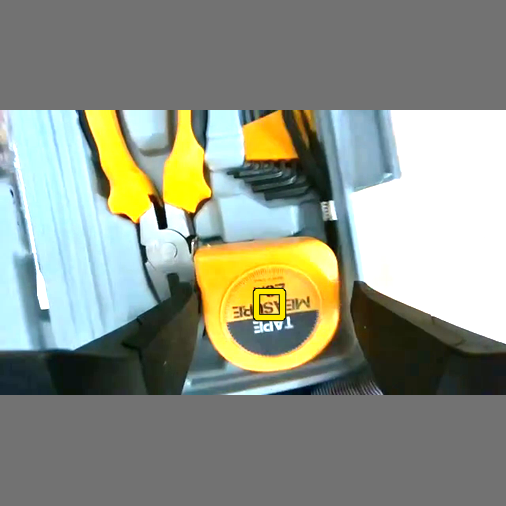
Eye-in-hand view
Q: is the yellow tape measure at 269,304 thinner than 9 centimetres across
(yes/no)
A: Yes.
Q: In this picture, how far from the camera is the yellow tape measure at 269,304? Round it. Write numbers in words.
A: Ten centimetres.
